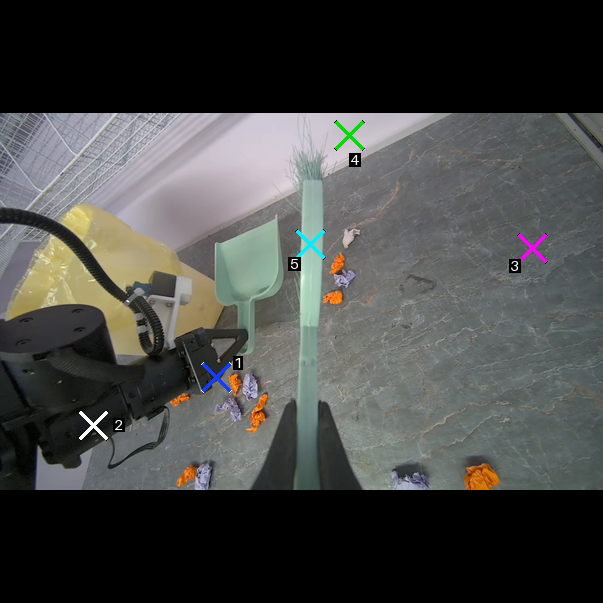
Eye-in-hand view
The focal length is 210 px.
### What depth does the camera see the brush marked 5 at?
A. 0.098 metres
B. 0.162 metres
A.

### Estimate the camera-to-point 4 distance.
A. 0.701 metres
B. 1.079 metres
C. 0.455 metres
C.

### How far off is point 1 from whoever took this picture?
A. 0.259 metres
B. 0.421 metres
A.

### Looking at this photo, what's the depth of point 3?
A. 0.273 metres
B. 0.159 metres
A.

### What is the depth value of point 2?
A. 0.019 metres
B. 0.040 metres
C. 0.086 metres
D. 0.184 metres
D.

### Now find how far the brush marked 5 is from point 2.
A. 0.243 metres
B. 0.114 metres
A.

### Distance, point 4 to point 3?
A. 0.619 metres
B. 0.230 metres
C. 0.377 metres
C.

